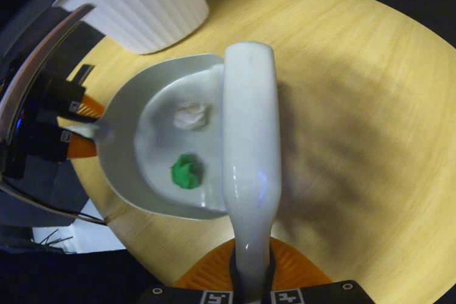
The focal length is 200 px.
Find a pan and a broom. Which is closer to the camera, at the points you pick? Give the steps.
Pan: pixel (139, 158), depth ≈ 21.2 cm
Broom: pixel (250, 133), depth ≈ 10.2 cm
Comparison: 10.2 < 21.2
Closer to the camera: broom
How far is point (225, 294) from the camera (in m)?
0.065
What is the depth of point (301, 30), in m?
0.206
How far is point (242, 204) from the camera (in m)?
0.100
